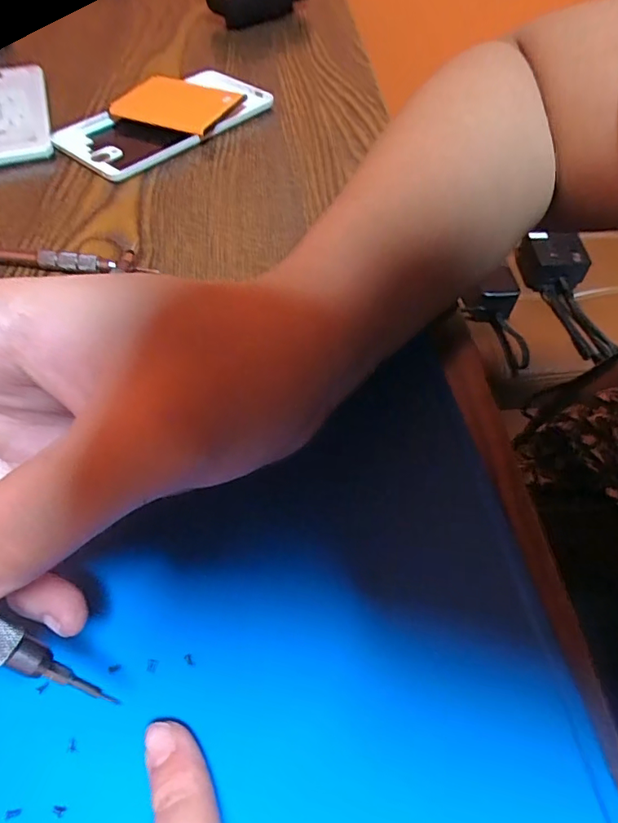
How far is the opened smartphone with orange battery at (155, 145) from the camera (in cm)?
36.3
